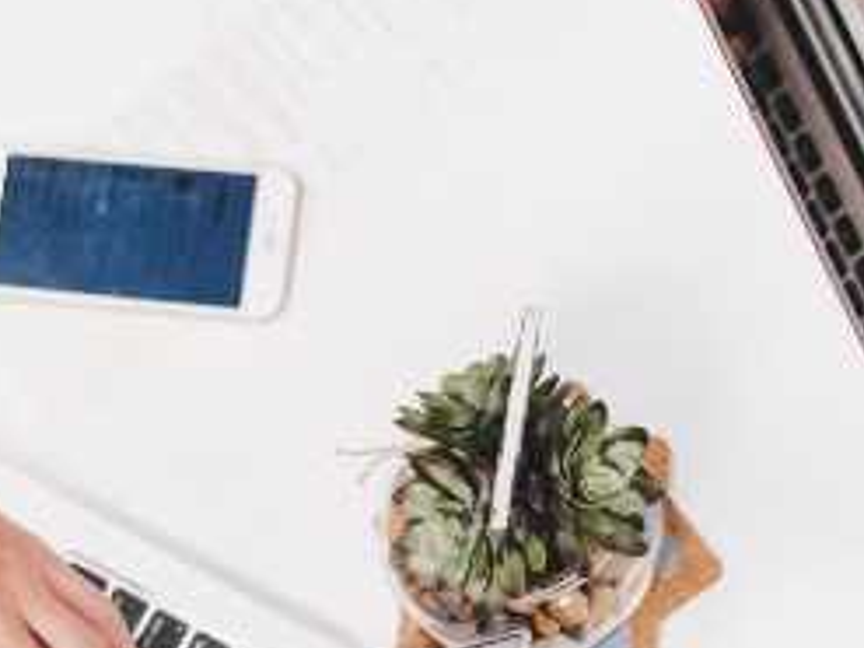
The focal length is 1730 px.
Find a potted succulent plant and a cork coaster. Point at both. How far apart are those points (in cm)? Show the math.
Potted succulent plant: pixel (547, 527), depth ≈ 59.7 cm
Cork coaster: pixel (634, 635), depth ≈ 67.6 cm
Difference across the image ≈ 6.6 cm
Depth difference = 67.6 − 59.7 = 7.9 cm
Total distance = √(difference across the image² + depth difference²) = √(6.6² + 7.9²) = 10.3 cm
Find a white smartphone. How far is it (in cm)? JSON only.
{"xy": [127, 232], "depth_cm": 71.4}
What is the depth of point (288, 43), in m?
0.728
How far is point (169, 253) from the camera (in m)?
0.713
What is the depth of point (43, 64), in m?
0.733
